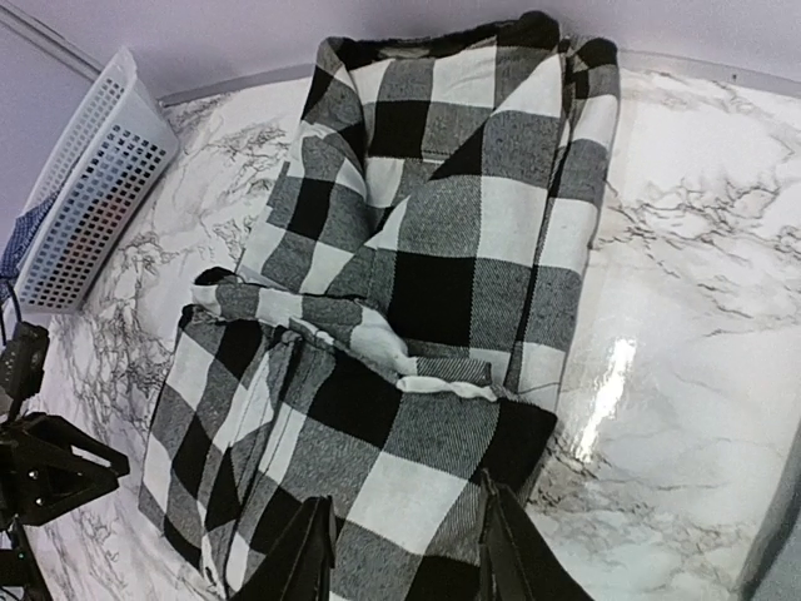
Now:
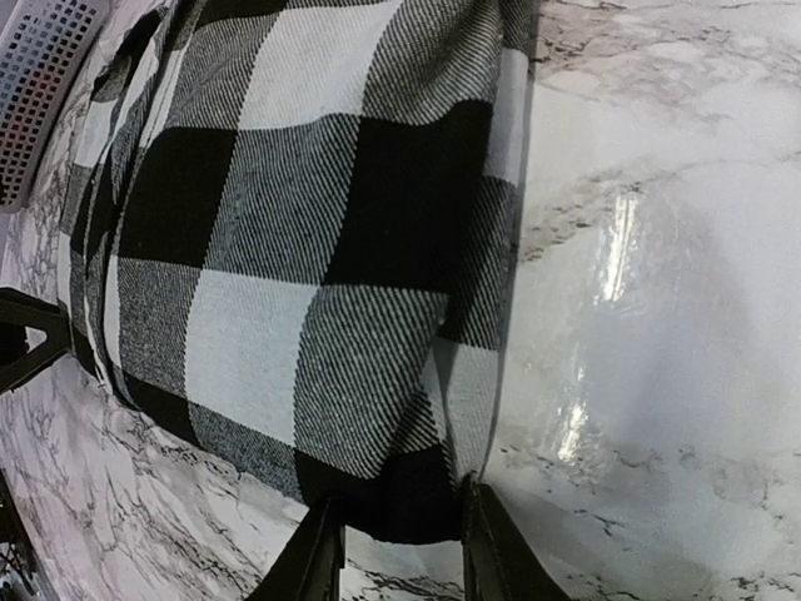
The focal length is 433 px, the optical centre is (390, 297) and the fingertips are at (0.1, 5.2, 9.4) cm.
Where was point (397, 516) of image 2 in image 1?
out of view
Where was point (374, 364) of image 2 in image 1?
out of view
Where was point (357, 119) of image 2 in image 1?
[417, 554]
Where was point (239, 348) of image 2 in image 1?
out of view
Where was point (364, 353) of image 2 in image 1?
out of view
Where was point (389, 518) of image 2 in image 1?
out of view
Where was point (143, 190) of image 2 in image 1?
[271, 519]
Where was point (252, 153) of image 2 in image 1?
[354, 538]
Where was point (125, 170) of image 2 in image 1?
[249, 484]
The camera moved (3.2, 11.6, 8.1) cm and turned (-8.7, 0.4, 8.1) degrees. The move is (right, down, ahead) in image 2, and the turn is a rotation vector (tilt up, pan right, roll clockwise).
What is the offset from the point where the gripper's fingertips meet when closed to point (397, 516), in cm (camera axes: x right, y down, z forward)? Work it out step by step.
Same point in image 1: out of view, so can't triangulate
Estimated depth ≈ 8.9 cm
Right of the camera ≈ 0.2 cm
Down from the camera ≈ 5.0 cm
From the fingertips = (right, down, depth) - fingertips = (0.2, 5.0, 8.9) - (0.1, 5.2, 9.4) = (0.1, -0.2, -0.5) cm
Between the fingers? yes
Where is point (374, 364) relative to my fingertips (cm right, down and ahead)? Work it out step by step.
Same point in image 1: out of view, so can't triangulate
Estimated depth ≈ 8.2 cm
Right of the camera = (x - centre x) × depth / focal length = (374 - 390) × 8.2 / 433 = -0.3 cm
Down from the camera = (y - centre y) × depth / focal length = (364 - 297) × 8.2 / 433 = 1.3 cm
From the fingertips = (right, down, depth) - fingertips = (-0.3, 1.3, 8.2) - (0.1, 5.2, 9.4) = (-0.4, -3.9, -1.2) cm
Between the fingers? no
